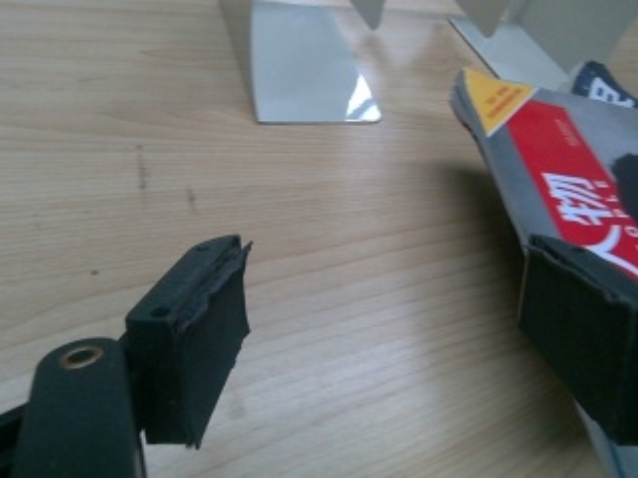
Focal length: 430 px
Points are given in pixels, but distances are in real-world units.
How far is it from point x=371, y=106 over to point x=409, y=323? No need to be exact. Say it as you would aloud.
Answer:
fifteen centimetres
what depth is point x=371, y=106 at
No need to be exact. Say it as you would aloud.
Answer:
twenty-nine centimetres
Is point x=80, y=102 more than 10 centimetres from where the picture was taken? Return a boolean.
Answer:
true
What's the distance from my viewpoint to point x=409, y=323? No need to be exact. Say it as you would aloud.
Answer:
twenty centimetres
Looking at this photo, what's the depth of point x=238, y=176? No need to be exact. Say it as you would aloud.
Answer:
twenty-three centimetres
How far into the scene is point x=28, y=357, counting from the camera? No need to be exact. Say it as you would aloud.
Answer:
sixteen centimetres
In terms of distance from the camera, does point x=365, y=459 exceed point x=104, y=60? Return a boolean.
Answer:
false
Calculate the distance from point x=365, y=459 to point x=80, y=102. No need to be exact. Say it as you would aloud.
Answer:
twenty-two centimetres
